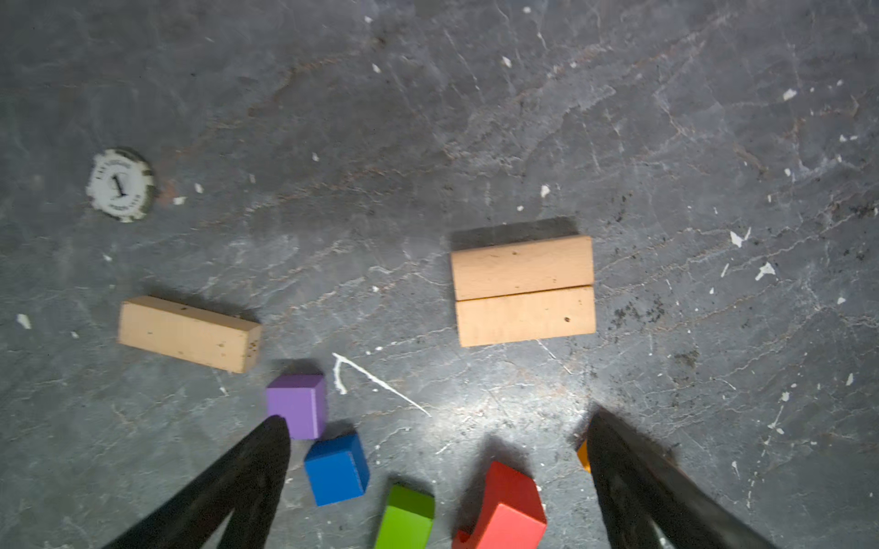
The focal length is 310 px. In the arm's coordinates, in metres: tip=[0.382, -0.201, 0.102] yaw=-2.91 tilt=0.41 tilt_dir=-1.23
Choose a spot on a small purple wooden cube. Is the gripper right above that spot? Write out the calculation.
Small purple wooden cube: pixel (294, 393)
Going straight down, the gripper lands at: (442, 340)
Offset right in the image ~ -0.086 m
Offset up in the image ~ -0.025 m
Image right, in the arm's axes = (cos(yaw), sin(yaw)) = (cos(-2.91), sin(-2.91)) = (-0.973, -0.230)
Image up, in the arm's axes = (-sin(yaw), cos(yaw)) = (0.230, -0.973)
Move = offset right * image right + offset up * image up = -0.086 * (-0.973, -0.230) + (-0.025) * (0.230, -0.973) = (0.078, 0.044) m
New position = tip + move = (0.382, -0.201) + (0.078, 0.044) = (0.460, -0.157) m
Distance to move = sqrt(0.078**2 + 0.044**2) = 0.090 m
Lined up (within 0.02 m)? 0.090 >= 0.02, so no
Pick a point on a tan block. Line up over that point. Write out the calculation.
Tan block: pixel (215, 340)
Going straight down, the gripper lands at: (442, 340)
Offset right in the image ~ -0.131 m
Offset up in the image ~ 0.004 m
Image right, in the arm's axes = (cos(yaw), sin(yaw)) = (cos(-2.91), sin(-2.91)) = (-0.973, -0.230)
Image up, in the arm's axes = (-sin(yaw), cos(yaw)) = (0.230, -0.973)
Move = offset right * image right + offset up * image up = -0.131 * (-0.973, -0.230) + 0.004 * (0.230, -0.973) = (0.128, 0.026) m
New position = tip + move = (0.382, -0.201) + (0.128, 0.026) = (0.510, -0.175) m
Distance to move = sqrt(0.128**2 + 0.026**2) = 0.131 m
Already lined up (within 0.02 m)? 0.131 >= 0.02, so no
